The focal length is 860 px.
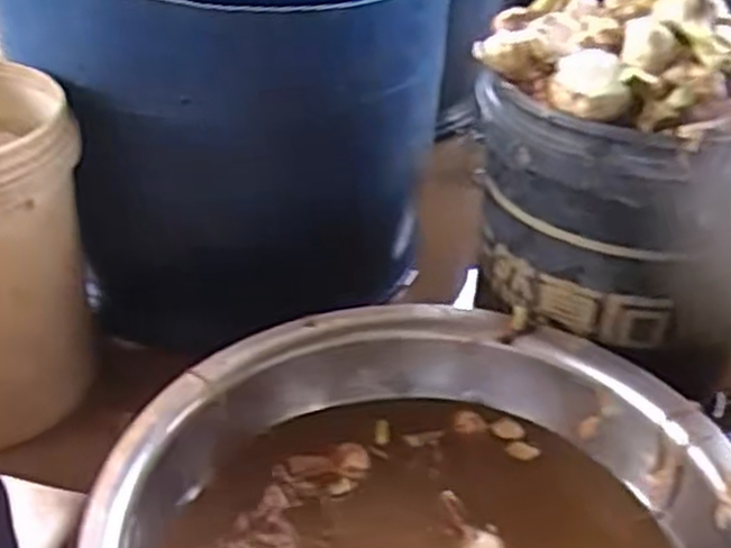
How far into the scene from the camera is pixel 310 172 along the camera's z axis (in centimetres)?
115.5

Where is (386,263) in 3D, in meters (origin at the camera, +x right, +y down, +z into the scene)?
(0.032, -0.016, 1.293)

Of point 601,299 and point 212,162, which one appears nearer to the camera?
point 601,299

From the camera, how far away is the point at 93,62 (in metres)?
1.04

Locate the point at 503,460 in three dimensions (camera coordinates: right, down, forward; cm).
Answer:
(14.7, 20.0, 92.2)

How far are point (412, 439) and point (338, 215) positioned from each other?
0.40 meters

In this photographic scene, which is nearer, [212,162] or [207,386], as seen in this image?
[207,386]

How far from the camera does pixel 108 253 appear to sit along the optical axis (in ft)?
3.95

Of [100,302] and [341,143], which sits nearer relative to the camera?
[341,143]

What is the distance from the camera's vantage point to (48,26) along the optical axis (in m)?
1.04

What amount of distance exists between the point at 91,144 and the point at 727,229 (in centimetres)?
73.7

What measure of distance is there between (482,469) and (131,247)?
586 mm

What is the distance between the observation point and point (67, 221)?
0.96 m

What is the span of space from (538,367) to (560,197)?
0.607 ft

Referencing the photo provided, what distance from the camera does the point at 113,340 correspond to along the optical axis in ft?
3.88

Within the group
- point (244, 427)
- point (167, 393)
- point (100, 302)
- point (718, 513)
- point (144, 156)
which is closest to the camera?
point (718, 513)

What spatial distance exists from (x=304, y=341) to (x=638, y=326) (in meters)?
0.36

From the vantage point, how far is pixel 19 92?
1.02 m

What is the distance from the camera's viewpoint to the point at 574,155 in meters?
0.84

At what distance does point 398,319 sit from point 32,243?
40.4cm

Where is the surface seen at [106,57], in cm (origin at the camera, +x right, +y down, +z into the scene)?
(-30.8, -25.6, 102.1)

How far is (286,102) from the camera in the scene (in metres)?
1.05

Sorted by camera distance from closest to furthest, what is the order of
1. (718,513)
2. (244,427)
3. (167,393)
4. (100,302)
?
1. (718,513)
2. (167,393)
3. (244,427)
4. (100,302)
